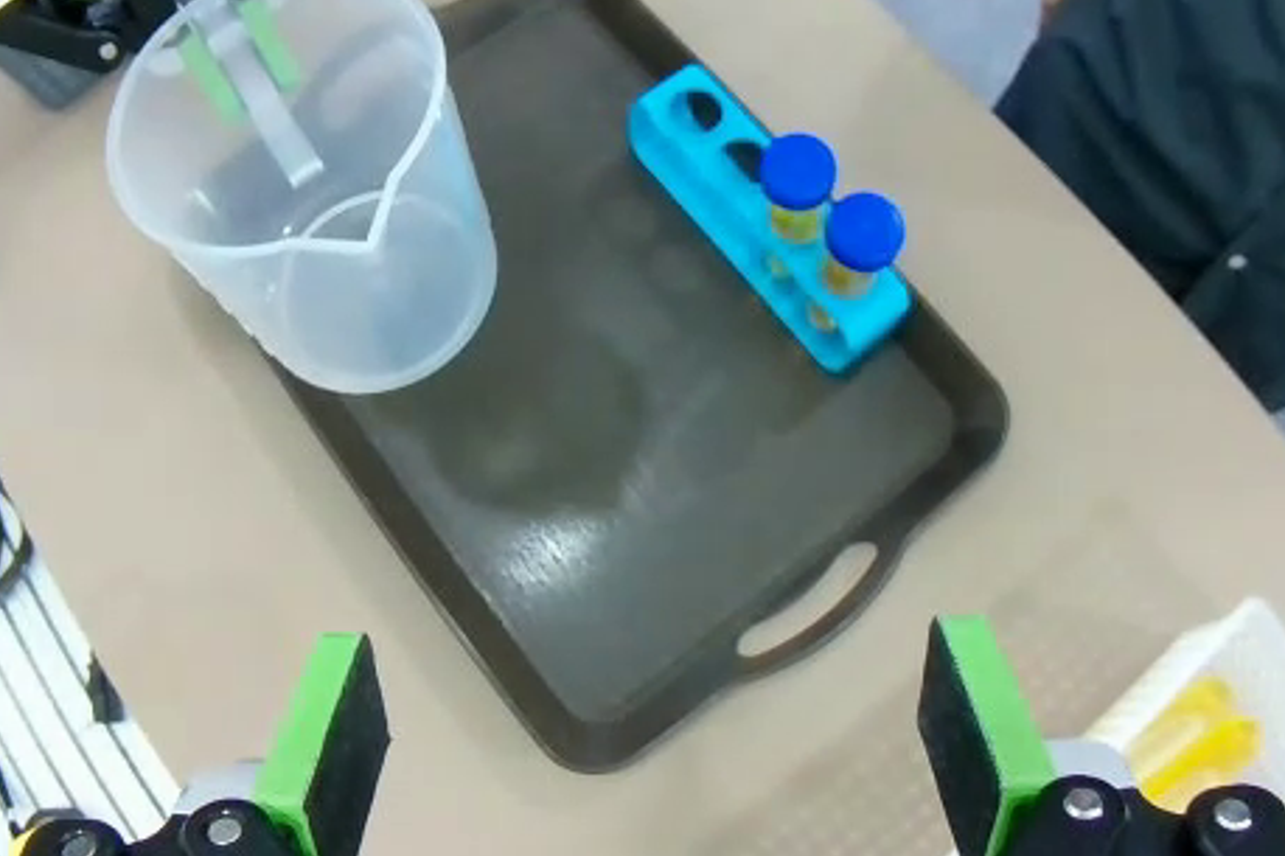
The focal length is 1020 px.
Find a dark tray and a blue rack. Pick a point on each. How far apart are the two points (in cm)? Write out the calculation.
Dark tray: pixel (632, 467), depth ≈ 51.3 cm
Blue rack: pixel (697, 141), depth ≈ 50.4 cm
Gap across the image ≈ 16.7 cm
Depth gap = 51.3 − 50.4 = 0.9 cm
Total distance = √(gap across the image² + depth gap²) = √(16.7² + 0.9²) = 16.7 cm
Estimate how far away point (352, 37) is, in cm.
28.9
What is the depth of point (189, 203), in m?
0.288
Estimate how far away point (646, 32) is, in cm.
56.5
